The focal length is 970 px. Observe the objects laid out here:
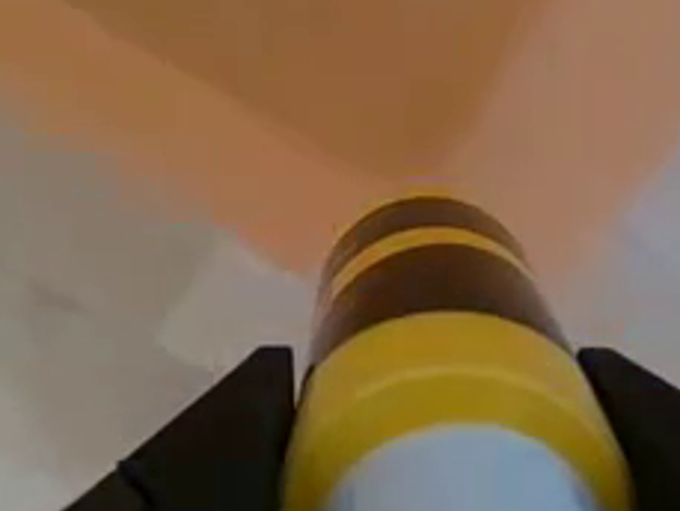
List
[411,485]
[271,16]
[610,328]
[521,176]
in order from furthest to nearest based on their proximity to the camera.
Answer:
1. [610,328]
2. [521,176]
3. [271,16]
4. [411,485]

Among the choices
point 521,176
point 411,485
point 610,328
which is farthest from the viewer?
point 610,328

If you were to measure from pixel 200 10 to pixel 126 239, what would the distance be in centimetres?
6.0

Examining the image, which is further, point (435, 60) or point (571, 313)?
point (571, 313)

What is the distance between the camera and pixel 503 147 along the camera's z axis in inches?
9.71

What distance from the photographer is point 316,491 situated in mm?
80

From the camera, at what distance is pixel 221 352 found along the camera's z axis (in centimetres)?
25.8

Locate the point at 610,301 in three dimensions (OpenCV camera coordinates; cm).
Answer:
(7.5, 1.3, 26.8)

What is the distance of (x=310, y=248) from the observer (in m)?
0.250

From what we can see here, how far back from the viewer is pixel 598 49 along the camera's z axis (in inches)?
9.45

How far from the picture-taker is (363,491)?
0.074 metres

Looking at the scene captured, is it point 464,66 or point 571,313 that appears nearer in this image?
point 464,66

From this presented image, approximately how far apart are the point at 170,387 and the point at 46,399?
0.033m

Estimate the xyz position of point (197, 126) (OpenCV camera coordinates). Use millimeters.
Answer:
(-35, -32, 234)

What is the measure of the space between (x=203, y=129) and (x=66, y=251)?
46 mm

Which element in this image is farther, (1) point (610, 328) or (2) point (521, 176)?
(1) point (610, 328)

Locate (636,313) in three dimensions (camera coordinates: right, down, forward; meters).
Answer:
(0.084, 0.016, 0.270)

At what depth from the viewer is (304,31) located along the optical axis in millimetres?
229

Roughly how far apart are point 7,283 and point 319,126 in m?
0.088

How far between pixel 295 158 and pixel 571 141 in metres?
0.072

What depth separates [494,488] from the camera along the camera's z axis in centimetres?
7.1

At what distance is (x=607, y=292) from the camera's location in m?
0.267
